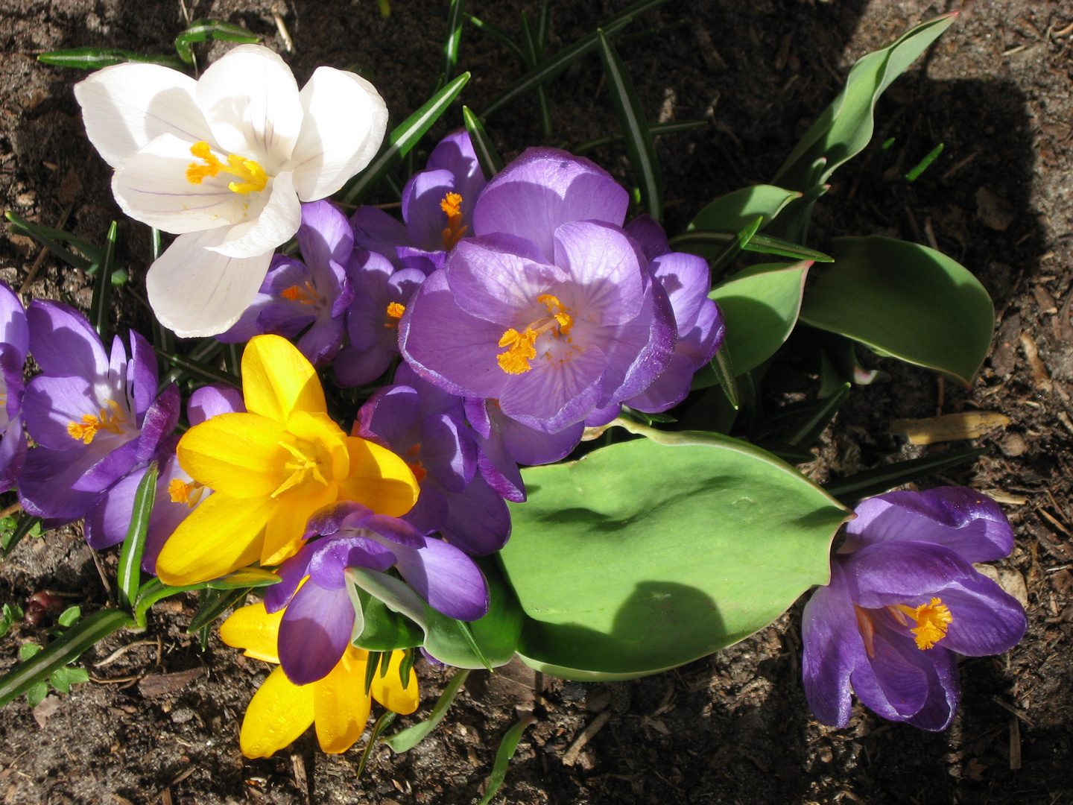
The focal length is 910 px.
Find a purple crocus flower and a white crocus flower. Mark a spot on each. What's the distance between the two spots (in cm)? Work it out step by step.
Purple crocus flower: pixel (543, 299), depth ~ 19.7 cm
White crocus flower: pixel (224, 168), depth ~ 21.6 cm
Gap across the image ~ 8.2 cm
Depth gap = 21.6 - 19.7 = 1.9 cm
Straight-line distance = sqrt(gap across the image**2 + depth gap**2) = sqrt(8.2**2 + 1.9**2) = 8.4 cm
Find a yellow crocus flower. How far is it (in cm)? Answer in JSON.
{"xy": [275, 470], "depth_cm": 19.6}
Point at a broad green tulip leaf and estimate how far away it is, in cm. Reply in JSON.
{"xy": [660, 551], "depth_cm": 21.6}
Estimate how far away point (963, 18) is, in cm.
31.4
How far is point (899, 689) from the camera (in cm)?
22.0
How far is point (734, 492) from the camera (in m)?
0.201
